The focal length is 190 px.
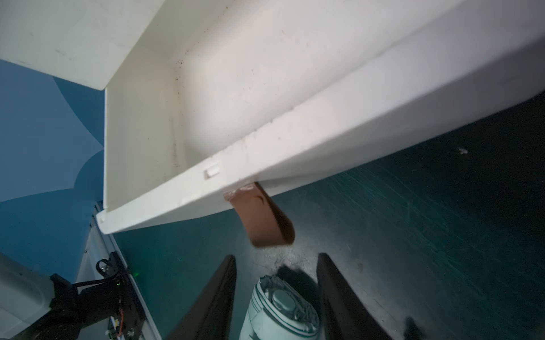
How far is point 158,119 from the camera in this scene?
0.188 m

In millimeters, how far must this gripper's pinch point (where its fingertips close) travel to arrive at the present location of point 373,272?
118

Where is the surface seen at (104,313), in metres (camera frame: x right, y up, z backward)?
(-0.325, -0.274, -0.370)

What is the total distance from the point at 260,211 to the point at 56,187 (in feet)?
2.436

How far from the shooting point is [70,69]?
0.143 metres

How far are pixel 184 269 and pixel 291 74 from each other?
325 mm

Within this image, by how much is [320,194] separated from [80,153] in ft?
2.287

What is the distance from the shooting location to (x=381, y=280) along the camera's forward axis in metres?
0.164

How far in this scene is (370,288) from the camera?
167 millimetres

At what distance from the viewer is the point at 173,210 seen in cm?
9.3

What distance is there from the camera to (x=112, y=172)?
145mm

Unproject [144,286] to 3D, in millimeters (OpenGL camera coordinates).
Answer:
(-259, -235, -386)

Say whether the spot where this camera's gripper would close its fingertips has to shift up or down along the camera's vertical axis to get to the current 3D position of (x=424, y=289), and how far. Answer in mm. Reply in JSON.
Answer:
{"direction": "down", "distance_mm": 42}

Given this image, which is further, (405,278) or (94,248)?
(94,248)

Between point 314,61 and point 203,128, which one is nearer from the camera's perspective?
point 314,61

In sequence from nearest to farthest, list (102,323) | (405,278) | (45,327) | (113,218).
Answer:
(113,218)
(405,278)
(45,327)
(102,323)

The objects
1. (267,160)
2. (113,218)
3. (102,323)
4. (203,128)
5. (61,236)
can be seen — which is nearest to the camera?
(267,160)

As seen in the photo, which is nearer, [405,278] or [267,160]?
[267,160]

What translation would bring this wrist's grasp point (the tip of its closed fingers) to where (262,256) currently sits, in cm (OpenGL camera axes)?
(-1.6, -5.7, -13.9)

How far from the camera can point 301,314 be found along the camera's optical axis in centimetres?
17.4

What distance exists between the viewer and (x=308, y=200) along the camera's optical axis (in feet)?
0.686

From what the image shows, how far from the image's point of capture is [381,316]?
0.161 meters

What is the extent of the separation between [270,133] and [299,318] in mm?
178

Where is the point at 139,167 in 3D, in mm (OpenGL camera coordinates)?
(-111, -4, -160)

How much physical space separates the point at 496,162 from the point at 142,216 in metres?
0.233

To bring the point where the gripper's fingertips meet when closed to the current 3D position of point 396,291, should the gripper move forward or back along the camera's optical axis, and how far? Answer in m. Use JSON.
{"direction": "forward", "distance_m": 0.063}

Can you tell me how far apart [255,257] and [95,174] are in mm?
633
